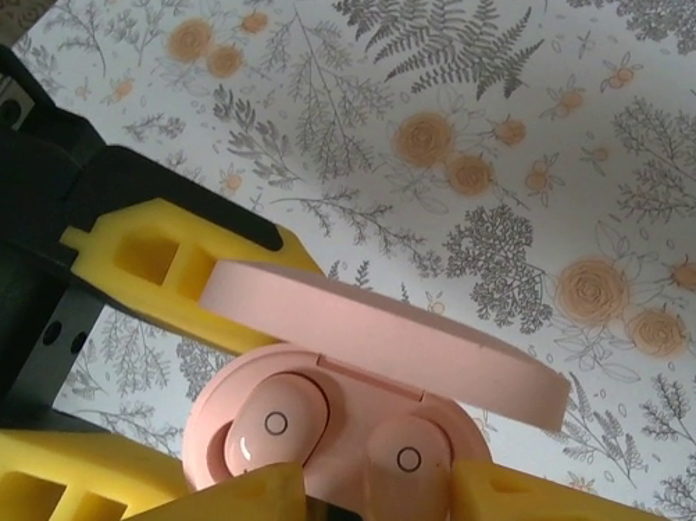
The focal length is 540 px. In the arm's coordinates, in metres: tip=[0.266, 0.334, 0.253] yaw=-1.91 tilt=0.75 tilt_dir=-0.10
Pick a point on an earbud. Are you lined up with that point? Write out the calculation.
Earbud: at (278, 425)
Where the gripper would land if it went straight down: (377, 485)
Offset right in the picture ≈ -0.016 m
Offset up in the picture ≈ 0.009 m
Picture right, in the arm's axes = (cos(yaw), sin(yaw)) = (cos(-1.91), sin(-1.91)) = (-0.333, -0.943)
Picture up, in the arm's axes = (-sin(yaw), cos(yaw)) = (0.943, -0.333)
Move = offset right × picture right + offset up × picture up = -0.016 × (-0.333, -0.943) + 0.009 × (0.943, -0.333) = (0.014, 0.012) m
New position = tip + move = (0.266, 0.334) + (0.014, 0.012) = (0.280, 0.346) m
Distance to move = √(0.014² + 0.012²) = 0.018 m
Lined up (within 0.02 m)? 0.018 < 0.02, so yes
